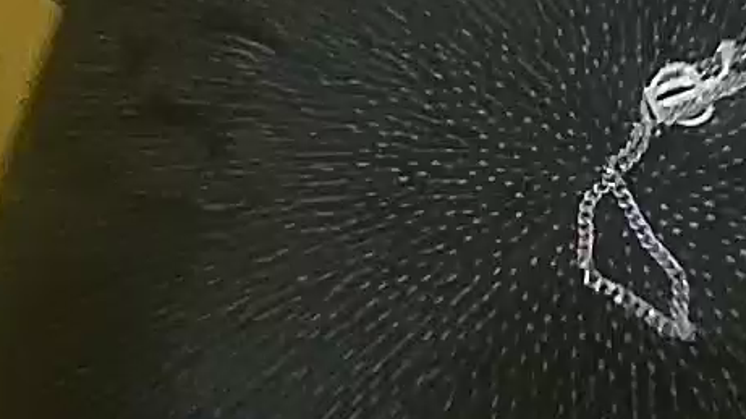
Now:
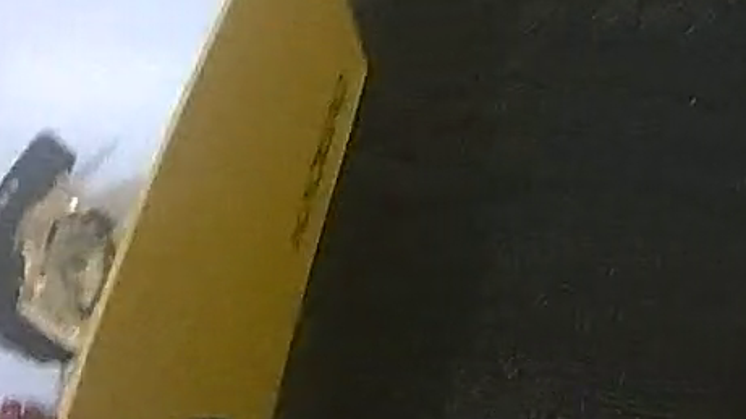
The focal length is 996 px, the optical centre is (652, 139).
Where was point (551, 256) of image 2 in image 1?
[306, 378]
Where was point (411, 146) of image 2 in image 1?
[108, 147]
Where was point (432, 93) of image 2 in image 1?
[155, 43]
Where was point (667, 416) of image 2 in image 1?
out of view
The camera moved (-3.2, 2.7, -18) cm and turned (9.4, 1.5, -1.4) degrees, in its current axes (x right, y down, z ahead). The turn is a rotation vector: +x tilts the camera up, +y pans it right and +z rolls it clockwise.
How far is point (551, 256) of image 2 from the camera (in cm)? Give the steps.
Match in image 1: (306, 378)
Lens distortion: too large to triangulate
Estimated depth ≈ 33.4 cm
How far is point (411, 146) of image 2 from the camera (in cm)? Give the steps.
Match in image 1: (108, 147)
Lens distortion: too large to triangulate
Estimated depth ≈ 36.6 cm
